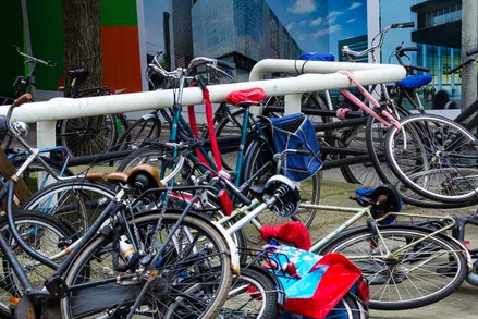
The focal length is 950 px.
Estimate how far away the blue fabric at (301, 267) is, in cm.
477.0
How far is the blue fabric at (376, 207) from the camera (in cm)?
584.8
